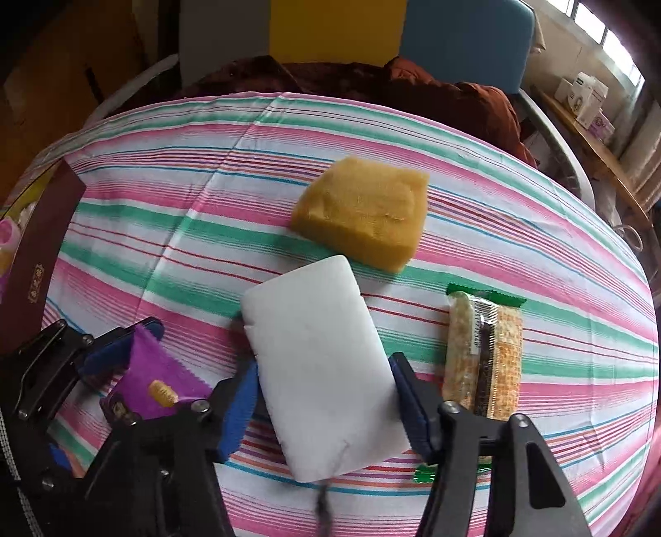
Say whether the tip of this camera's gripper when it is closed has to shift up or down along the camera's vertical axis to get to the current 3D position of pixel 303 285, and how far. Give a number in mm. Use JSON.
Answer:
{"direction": "up", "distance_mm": 38}

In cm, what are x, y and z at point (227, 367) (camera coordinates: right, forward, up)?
(-5.0, 12.0, -4.1)

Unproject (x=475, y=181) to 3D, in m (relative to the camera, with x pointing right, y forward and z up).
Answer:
(0.136, 0.185, 0.095)

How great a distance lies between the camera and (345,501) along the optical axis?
95 millimetres

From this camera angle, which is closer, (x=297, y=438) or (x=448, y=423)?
(x=448, y=423)

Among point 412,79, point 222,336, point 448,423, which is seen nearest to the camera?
point 448,423

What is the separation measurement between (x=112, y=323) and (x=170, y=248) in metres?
0.07

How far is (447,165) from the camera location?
18.9 cm

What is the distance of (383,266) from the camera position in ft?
0.45

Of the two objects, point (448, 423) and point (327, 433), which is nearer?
point (448, 423)

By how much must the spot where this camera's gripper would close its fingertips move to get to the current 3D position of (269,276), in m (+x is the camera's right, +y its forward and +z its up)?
(-0.032, 0.011, 0.043)

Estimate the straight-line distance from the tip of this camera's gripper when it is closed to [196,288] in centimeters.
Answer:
8.4

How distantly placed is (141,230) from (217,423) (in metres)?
0.16

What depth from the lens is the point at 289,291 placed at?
114 millimetres

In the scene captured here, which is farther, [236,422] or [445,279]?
[445,279]

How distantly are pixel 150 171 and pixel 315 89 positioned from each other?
1.418ft

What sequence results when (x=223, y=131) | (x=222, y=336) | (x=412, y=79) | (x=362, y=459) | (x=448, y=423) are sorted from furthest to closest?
1. (x=412, y=79)
2. (x=223, y=131)
3. (x=222, y=336)
4. (x=362, y=459)
5. (x=448, y=423)

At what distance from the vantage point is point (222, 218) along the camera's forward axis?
0.508ft

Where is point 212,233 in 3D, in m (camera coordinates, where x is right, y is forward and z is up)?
(-0.073, 0.150, 0.035)

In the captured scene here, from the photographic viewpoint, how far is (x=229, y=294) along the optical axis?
5.31 inches

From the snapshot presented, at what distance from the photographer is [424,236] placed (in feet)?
0.52

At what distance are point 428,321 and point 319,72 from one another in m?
0.64

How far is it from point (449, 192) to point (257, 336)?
176mm

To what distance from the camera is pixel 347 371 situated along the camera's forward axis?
9.9 centimetres

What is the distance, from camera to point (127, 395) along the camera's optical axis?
8.1cm

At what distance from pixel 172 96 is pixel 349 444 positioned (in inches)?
28.06

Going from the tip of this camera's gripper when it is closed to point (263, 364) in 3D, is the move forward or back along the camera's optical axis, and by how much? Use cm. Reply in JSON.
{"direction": "back", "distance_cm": 2.5}
